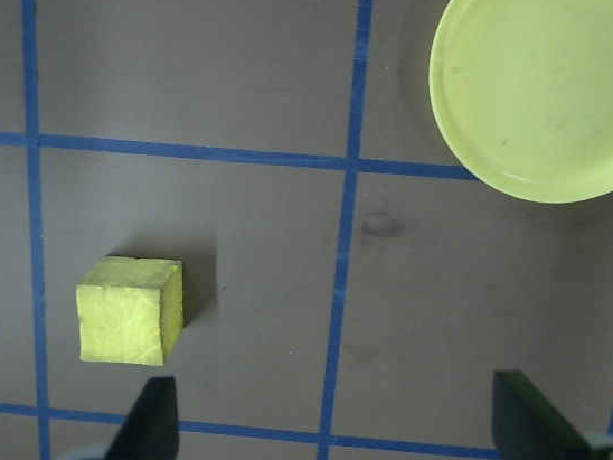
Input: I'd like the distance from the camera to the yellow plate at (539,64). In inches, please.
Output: around 14.3 inches
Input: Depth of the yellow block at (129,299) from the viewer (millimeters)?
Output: around 356 millimeters
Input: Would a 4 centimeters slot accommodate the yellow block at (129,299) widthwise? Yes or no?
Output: no
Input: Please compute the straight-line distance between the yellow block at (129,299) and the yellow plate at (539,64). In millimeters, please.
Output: around 330 millimeters
